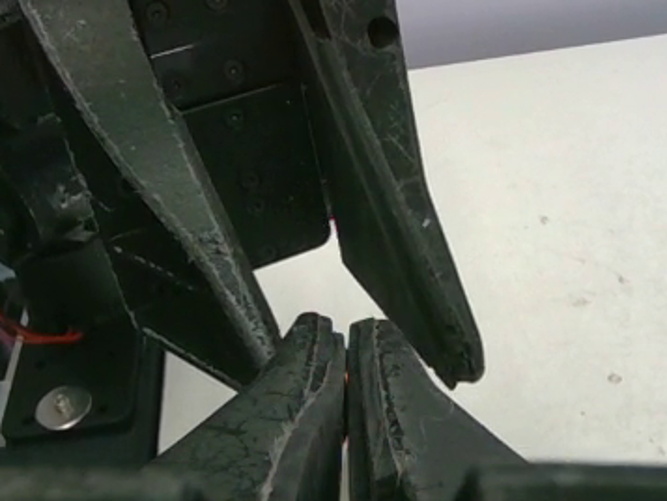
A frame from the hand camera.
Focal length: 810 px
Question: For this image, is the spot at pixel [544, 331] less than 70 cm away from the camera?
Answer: yes

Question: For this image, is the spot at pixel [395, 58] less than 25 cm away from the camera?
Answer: yes

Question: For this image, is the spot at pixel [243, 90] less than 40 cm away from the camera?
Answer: yes

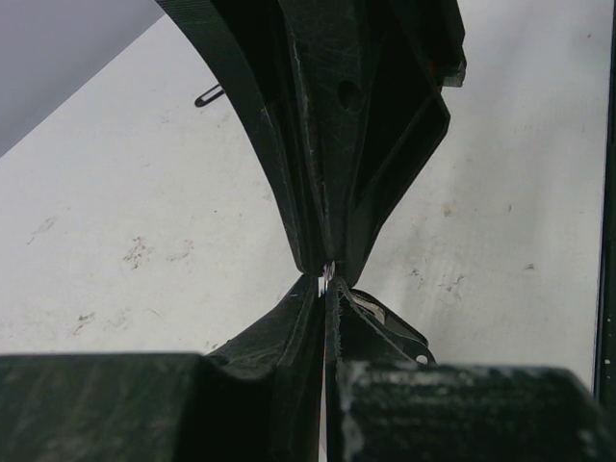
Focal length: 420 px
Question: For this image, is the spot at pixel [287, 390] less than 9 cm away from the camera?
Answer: yes

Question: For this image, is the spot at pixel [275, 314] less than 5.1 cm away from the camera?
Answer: no

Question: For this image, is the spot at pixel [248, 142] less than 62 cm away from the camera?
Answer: yes

